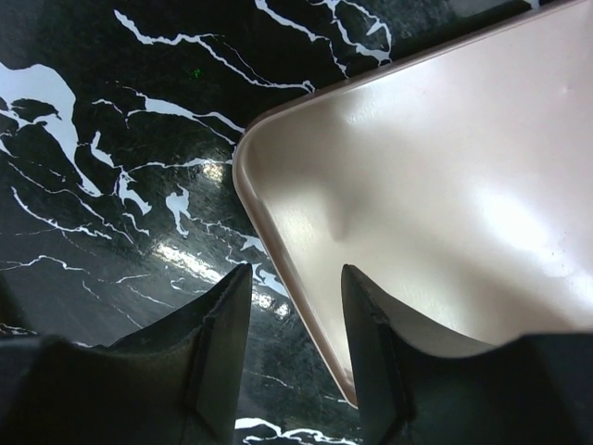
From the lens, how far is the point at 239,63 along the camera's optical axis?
0.120 meters

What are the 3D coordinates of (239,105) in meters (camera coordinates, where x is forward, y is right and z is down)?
(0.128, -0.021, -0.043)

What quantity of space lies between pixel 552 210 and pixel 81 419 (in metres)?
0.180

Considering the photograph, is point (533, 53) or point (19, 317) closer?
point (533, 53)

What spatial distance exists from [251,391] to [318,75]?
184 millimetres

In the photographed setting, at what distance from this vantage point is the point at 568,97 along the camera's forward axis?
130 mm

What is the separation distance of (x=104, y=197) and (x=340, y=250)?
3.99 inches

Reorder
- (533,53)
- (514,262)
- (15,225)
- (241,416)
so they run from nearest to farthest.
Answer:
1. (533,53)
2. (15,225)
3. (514,262)
4. (241,416)

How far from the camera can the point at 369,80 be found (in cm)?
12.5

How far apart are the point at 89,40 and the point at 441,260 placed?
16.2 cm

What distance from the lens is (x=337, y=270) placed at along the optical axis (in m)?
0.169

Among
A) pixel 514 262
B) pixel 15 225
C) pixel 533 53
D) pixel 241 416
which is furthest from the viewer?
pixel 241 416

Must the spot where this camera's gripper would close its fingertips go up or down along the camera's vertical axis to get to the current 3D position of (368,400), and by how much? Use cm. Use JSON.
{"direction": "down", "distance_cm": 2.6}

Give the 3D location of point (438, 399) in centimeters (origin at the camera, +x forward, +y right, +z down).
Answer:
(5.3, 2.0, 2.5)

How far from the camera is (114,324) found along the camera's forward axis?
0.606 ft

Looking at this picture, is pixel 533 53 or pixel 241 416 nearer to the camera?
pixel 533 53

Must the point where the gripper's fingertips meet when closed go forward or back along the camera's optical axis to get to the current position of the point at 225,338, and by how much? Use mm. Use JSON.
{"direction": "back", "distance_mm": 51}

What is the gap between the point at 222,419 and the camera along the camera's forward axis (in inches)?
3.74

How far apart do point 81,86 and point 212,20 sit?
0.051 m

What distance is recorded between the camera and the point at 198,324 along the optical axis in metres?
0.085

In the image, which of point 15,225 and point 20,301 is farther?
point 20,301

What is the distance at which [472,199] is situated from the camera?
152 millimetres

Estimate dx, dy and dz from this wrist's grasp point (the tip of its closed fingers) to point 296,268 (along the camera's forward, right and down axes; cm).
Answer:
(1.7, 0.0, 0.0)

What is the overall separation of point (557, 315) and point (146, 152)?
21.8 centimetres

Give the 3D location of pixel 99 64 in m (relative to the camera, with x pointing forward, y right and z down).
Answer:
(0.119, -0.066, -0.054)

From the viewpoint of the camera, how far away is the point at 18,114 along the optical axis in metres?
0.127

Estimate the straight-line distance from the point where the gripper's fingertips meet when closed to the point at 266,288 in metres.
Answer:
0.032
